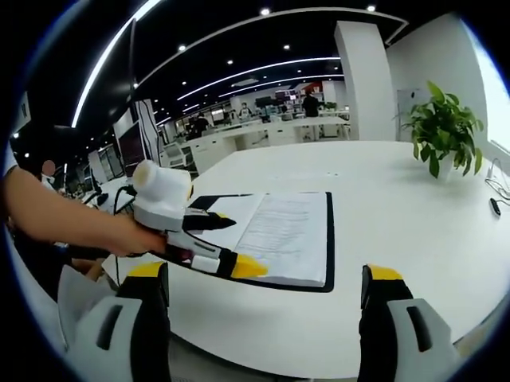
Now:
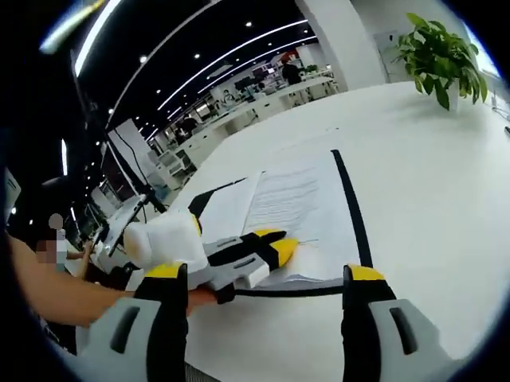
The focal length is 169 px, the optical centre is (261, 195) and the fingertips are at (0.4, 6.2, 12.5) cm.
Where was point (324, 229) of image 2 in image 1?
[306, 249]
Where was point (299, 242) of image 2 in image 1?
[285, 252]
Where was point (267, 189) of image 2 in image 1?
[267, 208]
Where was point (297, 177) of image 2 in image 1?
[293, 205]
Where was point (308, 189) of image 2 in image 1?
[300, 217]
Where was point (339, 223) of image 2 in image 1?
[317, 248]
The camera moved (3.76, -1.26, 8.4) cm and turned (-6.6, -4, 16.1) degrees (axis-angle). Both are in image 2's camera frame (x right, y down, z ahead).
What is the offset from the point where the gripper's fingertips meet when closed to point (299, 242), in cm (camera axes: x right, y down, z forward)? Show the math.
Match in image 1: (285, 252)
Lens distortion: small
Corrected for the turn = (285, 252) rotated by (6.6, 4, -16.1) degrees = (308, 222)
Shift in y = 222 - 242 = -20 px
Pixels from centre = 222 - 195 = 27 px
Depth = (focal length * move down - pixels from centre * move ahead) / shift = (169 * (-1.26) - 27 * 8.4) / (-20) = (-212.94 - 226.8) / (-20) = -439.74 / (-20) = 22.0 cm
Right of the camera: about 5.1 cm
Down from the camera: about 6.4 cm
Offset = (right, down, depth) - fingertips = (5.1, 6.4, 22.0) - (0.4, 6.2, 12.5) = (4.7, 0.2, 9.5) cm
Between the fingers? no
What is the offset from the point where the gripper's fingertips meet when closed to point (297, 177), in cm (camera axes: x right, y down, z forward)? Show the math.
Match in image 1: (293, 205)
Lens distortion: small
Corrected for the turn = (293, 205) rotated by (6.6, 4, -16.1) degrees = (304, 175)
Shift in x = 304 - 297 = 7 px, too small to triangulate
Depth: about 34.3 cm
Right of the camera: about 7.4 cm
Down from the camera: about -3.9 cm
Offset = (right, down, depth) - fingertips = (7.4, -3.9, 34.3) - (0.4, 6.2, 12.5) = (7.0, -10.1, 21.8) cm
Between the fingers? no
